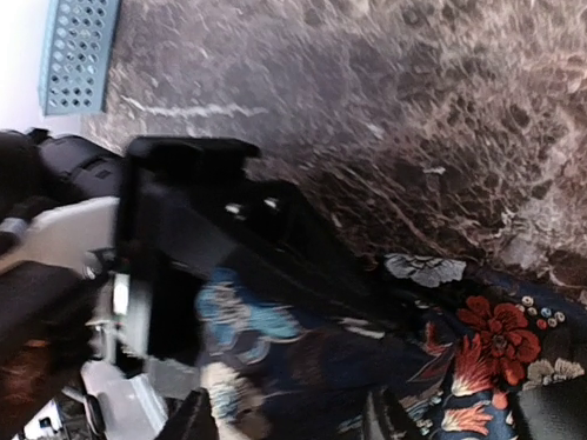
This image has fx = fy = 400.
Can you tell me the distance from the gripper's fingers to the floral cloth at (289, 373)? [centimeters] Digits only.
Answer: 1.2
